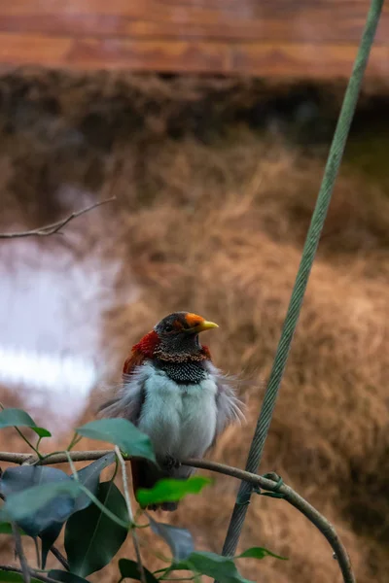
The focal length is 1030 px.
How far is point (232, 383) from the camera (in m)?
0.897
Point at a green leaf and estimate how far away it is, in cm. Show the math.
Position in the image: (95, 532)
Edges: (76, 573), (117, 488)
Size in pixels = sqrt((117 - 76)^2 + (573 - 488)^2) = 94 px
Real size: about 6.4 cm
Depth = focal length * real size / size in pixels = 1030 * 6.4 / 94 = 70.1 cm
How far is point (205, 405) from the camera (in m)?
0.873
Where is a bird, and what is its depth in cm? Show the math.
Position in the image: (173, 398)
Edges: (163, 509), (183, 311)
Size in pixels = sqrt((183 - 163)^2 + (509 - 311)^2) = 199 px
Real size: about 17.0 cm
Depth = focal length * real size / size in pixels = 1030 * 17.0 / 199 = 88.0 cm
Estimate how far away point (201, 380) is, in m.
0.884
